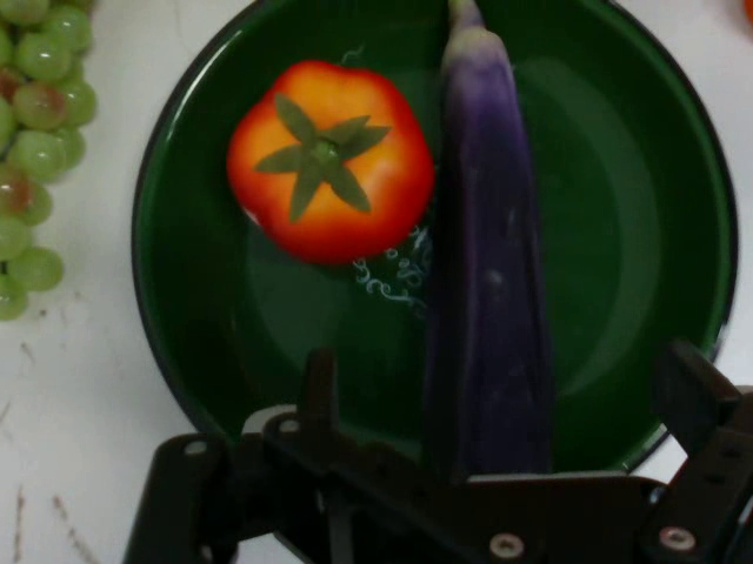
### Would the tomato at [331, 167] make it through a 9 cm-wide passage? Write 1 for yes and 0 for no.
1

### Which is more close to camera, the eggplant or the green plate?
The eggplant.

